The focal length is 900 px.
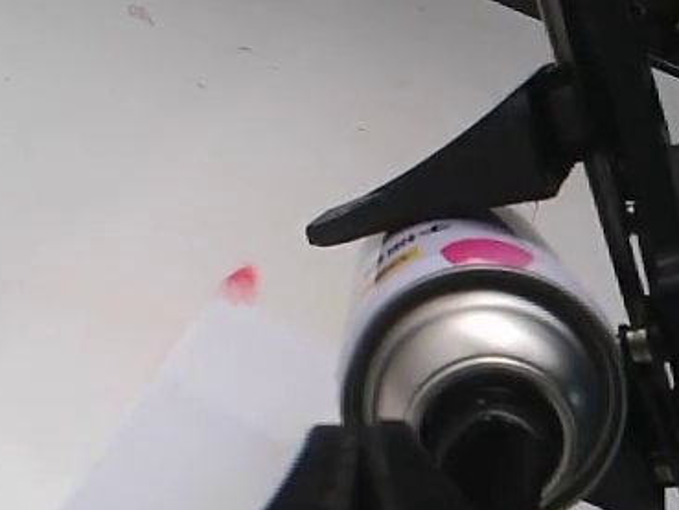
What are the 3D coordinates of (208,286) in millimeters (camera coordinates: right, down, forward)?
(-58, 14, 401)

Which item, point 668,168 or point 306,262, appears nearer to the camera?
point 668,168

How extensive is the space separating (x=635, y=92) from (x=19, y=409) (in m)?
0.24

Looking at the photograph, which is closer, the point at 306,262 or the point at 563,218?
the point at 306,262

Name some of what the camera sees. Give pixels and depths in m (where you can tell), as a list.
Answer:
- black nozzle (495, 431)
- spray can (477, 315): 0.156 m

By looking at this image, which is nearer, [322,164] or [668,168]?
[668,168]

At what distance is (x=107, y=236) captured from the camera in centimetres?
40.9

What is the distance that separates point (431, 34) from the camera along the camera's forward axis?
0.68 metres

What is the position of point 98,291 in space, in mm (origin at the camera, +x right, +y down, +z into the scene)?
(-101, 16, 381)

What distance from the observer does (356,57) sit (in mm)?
616

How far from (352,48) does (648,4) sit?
9.251 ft

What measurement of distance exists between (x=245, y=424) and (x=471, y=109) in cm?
33.4

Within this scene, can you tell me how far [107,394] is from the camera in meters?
0.34

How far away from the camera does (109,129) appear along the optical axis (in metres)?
0.47

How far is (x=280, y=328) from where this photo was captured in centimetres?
39.1

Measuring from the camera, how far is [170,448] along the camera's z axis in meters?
0.33

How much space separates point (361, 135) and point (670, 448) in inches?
14.38

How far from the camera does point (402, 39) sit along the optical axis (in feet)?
2.17
